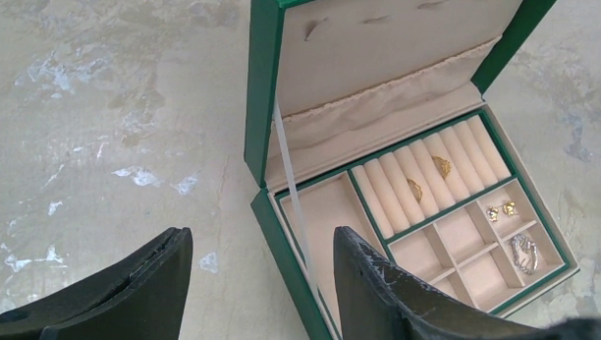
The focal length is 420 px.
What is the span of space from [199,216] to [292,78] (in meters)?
0.165

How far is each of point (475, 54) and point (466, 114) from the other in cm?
5.9

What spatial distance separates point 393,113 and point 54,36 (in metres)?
0.309

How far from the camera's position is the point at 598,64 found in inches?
20.64

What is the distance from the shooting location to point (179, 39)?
39.7 cm

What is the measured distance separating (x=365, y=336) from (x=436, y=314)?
25mm

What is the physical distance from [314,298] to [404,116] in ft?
0.558

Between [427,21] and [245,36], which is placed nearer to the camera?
[427,21]

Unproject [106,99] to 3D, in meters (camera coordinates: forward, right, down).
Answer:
(0.365, -0.172, -0.062)

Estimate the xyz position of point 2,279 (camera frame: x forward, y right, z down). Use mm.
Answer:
(309, -227, 83)

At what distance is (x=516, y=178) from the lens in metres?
0.378

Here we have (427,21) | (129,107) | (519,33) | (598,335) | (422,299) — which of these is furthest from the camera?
(129,107)

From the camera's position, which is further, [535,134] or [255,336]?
[535,134]

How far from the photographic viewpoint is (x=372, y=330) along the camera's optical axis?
0.293 feet

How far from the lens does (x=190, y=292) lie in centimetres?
34.0

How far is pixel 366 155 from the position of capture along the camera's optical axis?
346mm

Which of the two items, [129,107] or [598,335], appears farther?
[129,107]

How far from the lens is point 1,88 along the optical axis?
1.130ft

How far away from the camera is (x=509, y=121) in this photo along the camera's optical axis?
0.467 meters

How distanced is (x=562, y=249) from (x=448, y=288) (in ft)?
0.362

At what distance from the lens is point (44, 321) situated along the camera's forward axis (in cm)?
6.6

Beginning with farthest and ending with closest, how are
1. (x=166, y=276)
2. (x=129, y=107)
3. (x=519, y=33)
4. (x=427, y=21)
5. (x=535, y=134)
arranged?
1. (x=535, y=134)
2. (x=129, y=107)
3. (x=519, y=33)
4. (x=427, y=21)
5. (x=166, y=276)

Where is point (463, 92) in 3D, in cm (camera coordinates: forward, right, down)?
(38.7, 14.7, -7.0)
